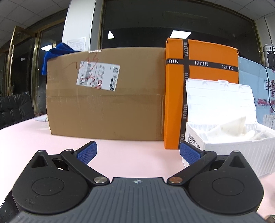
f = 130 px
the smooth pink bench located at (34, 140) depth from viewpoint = 33.9cm
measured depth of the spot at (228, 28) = 230.2cm
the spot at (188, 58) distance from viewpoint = 27.6cm
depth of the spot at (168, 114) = 31.5cm
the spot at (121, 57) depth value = 34.7cm
